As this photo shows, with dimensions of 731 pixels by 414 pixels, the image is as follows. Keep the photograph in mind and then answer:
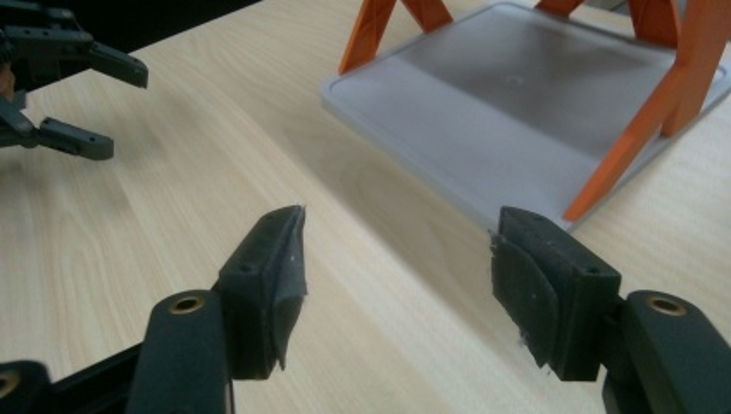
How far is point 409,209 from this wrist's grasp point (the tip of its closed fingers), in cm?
13.8

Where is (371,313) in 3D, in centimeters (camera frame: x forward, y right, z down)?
(20.5, 0.4, 5.8)

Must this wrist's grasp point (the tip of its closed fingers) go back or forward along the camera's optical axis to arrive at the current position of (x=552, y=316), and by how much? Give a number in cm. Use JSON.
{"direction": "back", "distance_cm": 3.8}

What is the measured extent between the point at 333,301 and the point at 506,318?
0.093 meters

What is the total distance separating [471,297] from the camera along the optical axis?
0.204m

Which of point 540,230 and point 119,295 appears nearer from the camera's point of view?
point 540,230

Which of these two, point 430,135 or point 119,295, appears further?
point 430,135

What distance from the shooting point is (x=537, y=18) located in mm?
377

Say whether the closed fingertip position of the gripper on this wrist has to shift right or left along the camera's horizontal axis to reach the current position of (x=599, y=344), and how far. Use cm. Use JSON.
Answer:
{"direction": "right", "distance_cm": 3.6}

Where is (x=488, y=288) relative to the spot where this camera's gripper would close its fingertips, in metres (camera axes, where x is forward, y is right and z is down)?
(0.094, 0.059, 0.039)

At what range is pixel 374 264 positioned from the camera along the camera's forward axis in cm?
22.5

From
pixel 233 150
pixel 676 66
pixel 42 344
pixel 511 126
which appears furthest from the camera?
pixel 233 150

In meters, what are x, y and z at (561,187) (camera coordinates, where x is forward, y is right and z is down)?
(0.235, 0.123, -0.012)

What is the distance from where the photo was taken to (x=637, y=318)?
62 millimetres

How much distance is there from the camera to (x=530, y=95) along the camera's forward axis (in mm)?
299

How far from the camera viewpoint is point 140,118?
358mm

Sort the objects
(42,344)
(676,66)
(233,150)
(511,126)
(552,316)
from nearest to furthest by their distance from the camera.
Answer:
(552,316), (676,66), (42,344), (511,126), (233,150)

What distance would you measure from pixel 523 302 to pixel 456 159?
7.42 inches

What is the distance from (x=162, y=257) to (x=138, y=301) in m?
0.031

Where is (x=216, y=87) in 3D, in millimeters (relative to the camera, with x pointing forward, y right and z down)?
(378, -150, -121)

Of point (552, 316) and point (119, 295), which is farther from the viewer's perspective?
point (119, 295)

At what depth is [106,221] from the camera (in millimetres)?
274

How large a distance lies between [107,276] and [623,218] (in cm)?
32.6

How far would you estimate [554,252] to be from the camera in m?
0.076

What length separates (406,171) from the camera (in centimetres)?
27.1

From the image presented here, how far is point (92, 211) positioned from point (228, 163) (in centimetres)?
10.7
